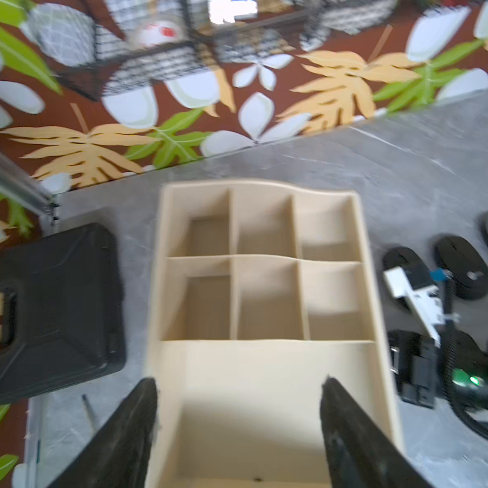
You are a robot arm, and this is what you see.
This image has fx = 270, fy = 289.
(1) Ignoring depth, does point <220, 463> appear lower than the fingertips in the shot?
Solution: yes
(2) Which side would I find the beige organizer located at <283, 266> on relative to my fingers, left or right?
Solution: right
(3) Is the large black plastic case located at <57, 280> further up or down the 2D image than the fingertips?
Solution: up
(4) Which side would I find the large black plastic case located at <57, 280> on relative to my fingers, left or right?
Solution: left
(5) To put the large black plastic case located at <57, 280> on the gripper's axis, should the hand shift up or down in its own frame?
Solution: down
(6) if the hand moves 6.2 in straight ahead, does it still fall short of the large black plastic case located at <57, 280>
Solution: yes
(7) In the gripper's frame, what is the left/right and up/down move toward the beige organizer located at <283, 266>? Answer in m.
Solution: right by 0.039 m, down by 0.032 m
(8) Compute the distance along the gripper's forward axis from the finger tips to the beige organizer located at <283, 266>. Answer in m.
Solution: 0.131 m
